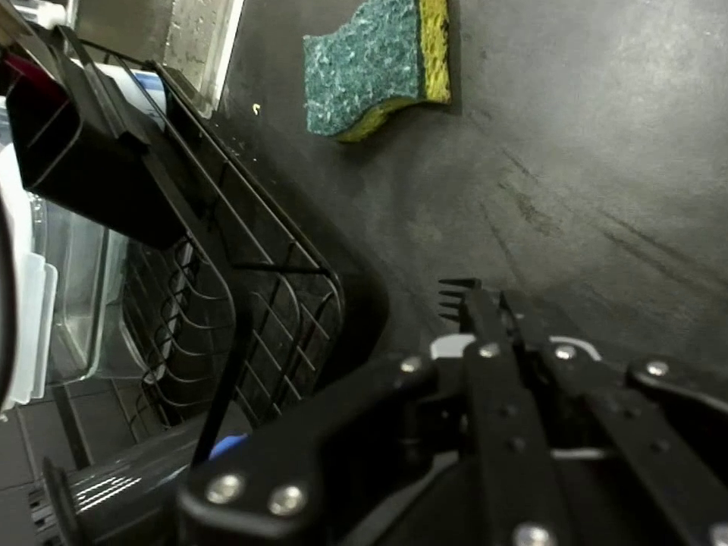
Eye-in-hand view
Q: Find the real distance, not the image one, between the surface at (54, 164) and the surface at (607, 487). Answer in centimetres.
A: 32.7
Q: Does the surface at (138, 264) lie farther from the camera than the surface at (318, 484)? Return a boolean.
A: True
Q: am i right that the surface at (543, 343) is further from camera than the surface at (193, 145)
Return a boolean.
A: False
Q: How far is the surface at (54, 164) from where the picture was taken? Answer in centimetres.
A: 31.9
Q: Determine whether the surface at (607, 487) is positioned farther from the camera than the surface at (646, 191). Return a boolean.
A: False
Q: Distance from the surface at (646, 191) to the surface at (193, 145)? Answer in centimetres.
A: 35.9
